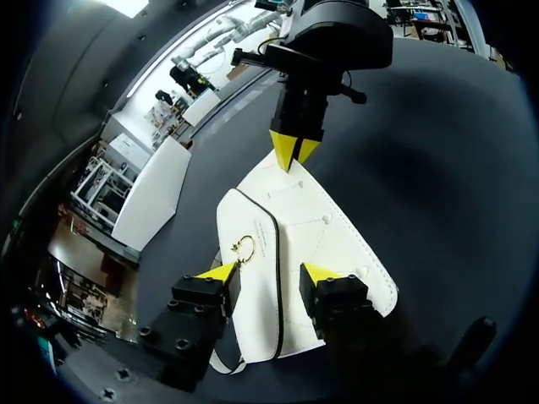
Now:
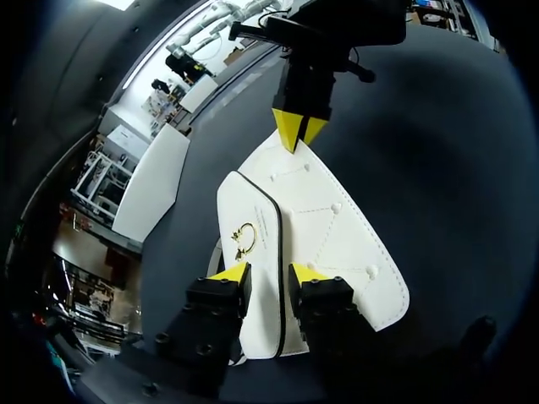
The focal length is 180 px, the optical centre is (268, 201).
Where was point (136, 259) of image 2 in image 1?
[133, 269]
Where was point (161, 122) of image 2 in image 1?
[163, 134]
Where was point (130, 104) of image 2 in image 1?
[133, 113]
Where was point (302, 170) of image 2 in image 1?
[296, 187]
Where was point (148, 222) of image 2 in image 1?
[147, 232]
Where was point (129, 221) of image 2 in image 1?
[128, 229]
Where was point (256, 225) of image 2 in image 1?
[255, 237]
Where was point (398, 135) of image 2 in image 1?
[389, 153]
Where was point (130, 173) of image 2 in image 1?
[131, 182]
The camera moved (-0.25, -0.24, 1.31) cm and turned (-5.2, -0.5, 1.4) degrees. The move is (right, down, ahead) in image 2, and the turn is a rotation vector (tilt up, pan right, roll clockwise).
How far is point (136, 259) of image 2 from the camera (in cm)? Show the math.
Match in image 1: (133, 269)
Lens distortion: too large to triangulate
Estimated depth ≈ 282.2 cm
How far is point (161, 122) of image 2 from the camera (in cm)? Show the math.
Match in image 1: (163, 134)
Lens distortion: too large to triangulate
Estimated depth ≈ 446.9 cm
